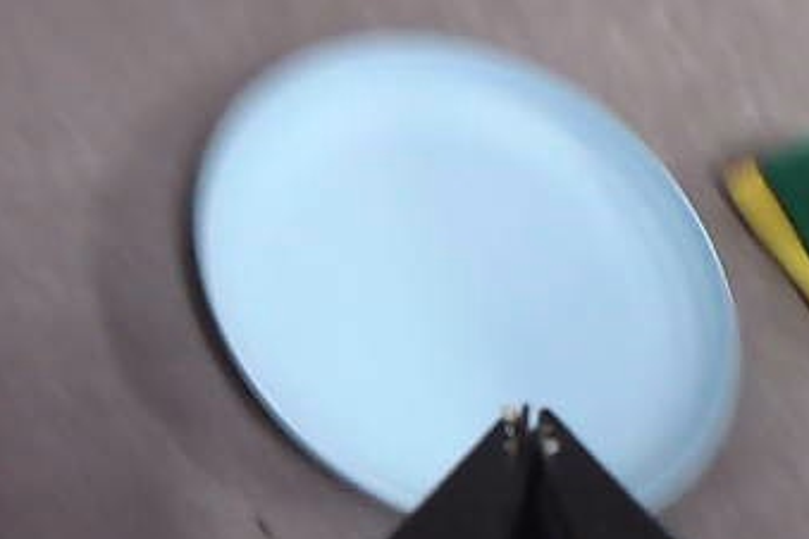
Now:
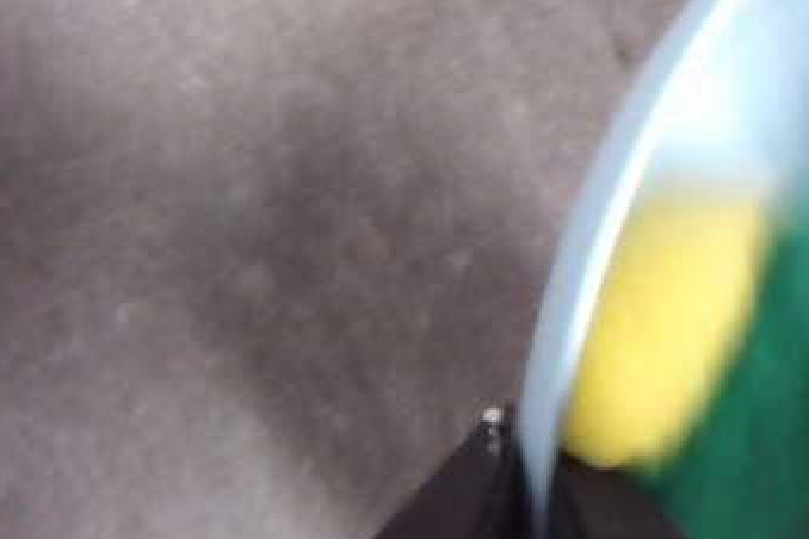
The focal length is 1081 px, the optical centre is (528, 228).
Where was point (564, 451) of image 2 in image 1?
on the gripper
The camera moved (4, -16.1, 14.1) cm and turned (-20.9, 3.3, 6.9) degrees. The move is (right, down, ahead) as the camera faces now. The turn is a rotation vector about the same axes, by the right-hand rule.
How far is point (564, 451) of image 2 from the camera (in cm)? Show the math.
Same point in image 1: it moves with the camera, so can't triangulate
Depth: about 11.5 cm
